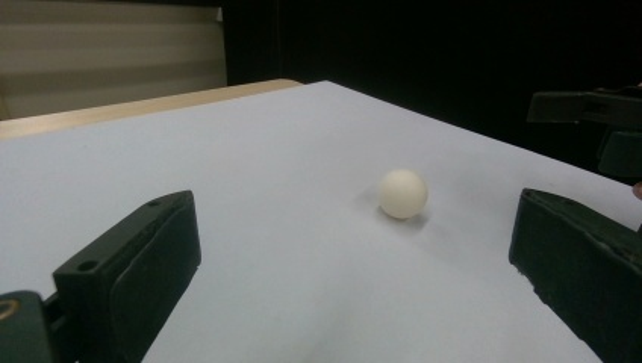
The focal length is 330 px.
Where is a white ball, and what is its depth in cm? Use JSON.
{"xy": [402, 186], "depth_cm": 25.1}
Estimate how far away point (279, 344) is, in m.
0.167
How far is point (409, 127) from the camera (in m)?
0.455
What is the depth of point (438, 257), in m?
0.237
